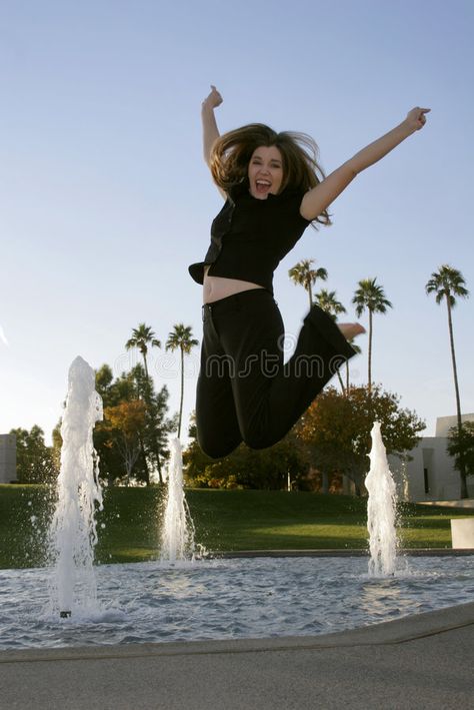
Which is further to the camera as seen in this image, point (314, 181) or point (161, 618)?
point (161, 618)

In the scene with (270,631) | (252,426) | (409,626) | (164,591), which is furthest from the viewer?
(164,591)

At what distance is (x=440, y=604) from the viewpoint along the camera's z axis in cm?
755

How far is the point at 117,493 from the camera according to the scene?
1422 inches

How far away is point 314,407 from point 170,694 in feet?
135

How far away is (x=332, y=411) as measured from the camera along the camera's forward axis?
4416 cm

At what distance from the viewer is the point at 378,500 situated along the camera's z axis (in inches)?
545

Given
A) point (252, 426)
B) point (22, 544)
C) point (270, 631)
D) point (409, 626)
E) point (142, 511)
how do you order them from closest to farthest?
point (252, 426), point (409, 626), point (270, 631), point (22, 544), point (142, 511)

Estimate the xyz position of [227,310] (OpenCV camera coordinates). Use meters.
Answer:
(-0.05, -0.23, 3.92)

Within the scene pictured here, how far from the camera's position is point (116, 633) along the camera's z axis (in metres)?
6.25

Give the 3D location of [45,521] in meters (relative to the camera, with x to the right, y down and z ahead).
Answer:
(-7.34, 6.40, 29.92)

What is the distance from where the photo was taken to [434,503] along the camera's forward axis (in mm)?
47719

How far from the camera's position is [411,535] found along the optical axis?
68.9 ft

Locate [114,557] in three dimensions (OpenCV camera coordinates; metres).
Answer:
(-2.48, 4.11, 15.81)

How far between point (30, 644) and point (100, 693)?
7.67ft

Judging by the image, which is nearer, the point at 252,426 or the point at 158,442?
the point at 252,426

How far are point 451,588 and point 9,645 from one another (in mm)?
5082

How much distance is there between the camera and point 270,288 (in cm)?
405

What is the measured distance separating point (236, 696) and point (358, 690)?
59cm

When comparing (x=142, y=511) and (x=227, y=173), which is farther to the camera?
(x=142, y=511)

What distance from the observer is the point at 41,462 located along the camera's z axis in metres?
71.8

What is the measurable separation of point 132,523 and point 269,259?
2448 centimetres

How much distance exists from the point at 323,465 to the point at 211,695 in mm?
43994
